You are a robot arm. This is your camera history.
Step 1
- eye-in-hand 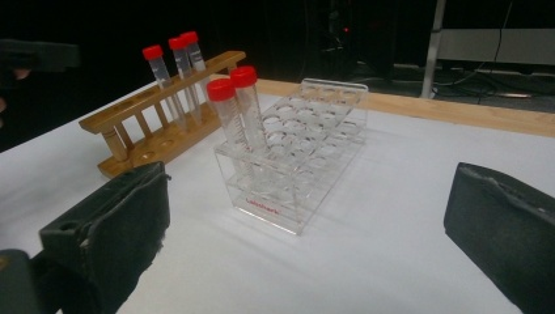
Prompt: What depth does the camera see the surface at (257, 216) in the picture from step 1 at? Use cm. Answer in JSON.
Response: {"result_cm": 27.1}

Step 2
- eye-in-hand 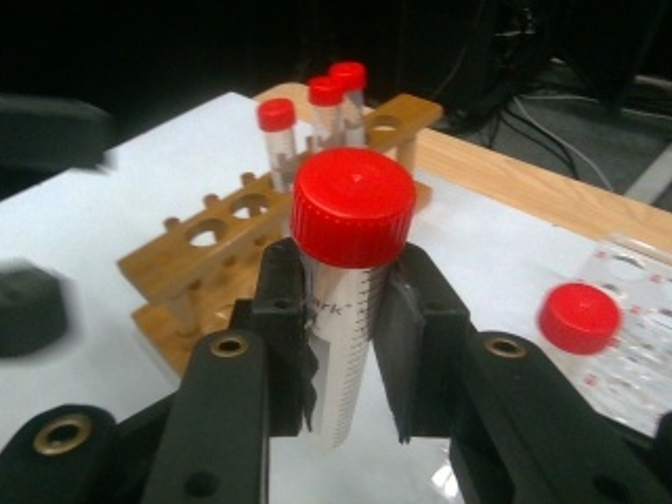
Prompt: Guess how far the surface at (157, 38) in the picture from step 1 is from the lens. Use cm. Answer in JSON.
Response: {"result_cm": 133.9}

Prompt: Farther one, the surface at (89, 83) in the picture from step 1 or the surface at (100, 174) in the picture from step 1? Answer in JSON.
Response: {"result": "surface at (89, 83) in the picture from step 1"}

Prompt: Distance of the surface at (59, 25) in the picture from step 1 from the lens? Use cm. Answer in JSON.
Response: {"result_cm": 99.2}

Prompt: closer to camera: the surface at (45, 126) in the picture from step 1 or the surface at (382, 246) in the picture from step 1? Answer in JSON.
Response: {"result": "surface at (382, 246) in the picture from step 1"}

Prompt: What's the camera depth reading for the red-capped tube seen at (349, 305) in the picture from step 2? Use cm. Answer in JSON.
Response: {"result_cm": 8.0}

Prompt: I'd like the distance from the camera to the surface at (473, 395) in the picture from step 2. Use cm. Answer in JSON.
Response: {"result_cm": 6.8}

